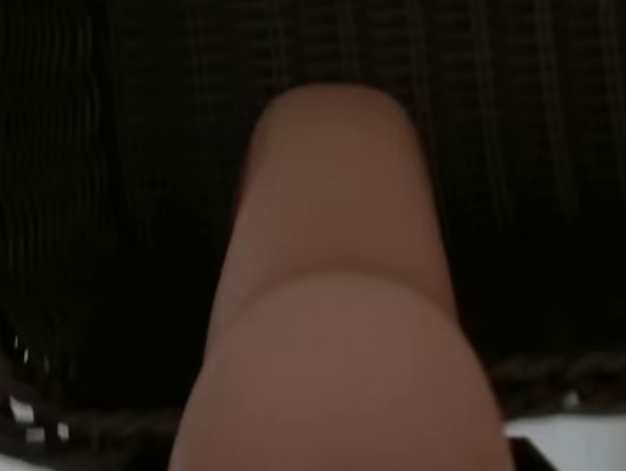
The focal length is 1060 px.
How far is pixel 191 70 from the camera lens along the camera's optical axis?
0.34m

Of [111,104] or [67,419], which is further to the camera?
[111,104]

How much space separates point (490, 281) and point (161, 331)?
0.10m

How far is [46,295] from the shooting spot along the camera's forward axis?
275mm

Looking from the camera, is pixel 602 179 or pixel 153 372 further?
pixel 602 179

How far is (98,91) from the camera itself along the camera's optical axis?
0.33m

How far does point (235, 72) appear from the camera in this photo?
0.34 meters

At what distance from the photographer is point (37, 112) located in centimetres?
29.7

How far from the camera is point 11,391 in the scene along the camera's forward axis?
244mm

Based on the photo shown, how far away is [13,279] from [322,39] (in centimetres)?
13.3

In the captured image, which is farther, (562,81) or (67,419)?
(562,81)

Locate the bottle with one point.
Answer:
(338,389)

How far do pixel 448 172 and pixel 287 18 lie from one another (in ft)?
0.24

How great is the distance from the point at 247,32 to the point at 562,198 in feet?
0.38

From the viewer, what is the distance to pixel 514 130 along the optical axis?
34.8cm

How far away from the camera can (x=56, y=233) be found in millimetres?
292

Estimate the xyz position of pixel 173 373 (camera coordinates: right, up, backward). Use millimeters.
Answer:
(-35, -35, -270)

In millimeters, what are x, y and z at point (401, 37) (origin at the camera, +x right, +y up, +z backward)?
(28, 64, -342)
